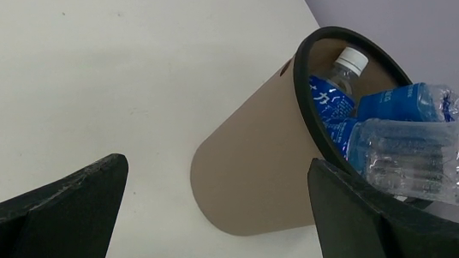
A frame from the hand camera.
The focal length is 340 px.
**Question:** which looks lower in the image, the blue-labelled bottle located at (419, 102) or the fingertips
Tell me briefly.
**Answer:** The fingertips are lower in the image.

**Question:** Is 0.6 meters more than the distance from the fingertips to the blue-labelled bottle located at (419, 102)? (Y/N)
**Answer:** Y

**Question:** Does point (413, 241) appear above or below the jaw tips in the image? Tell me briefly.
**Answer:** In the image, point (413, 241) is below the jaw tips.

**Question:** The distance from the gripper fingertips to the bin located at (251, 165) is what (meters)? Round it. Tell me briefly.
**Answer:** Close to 0.20 meters.

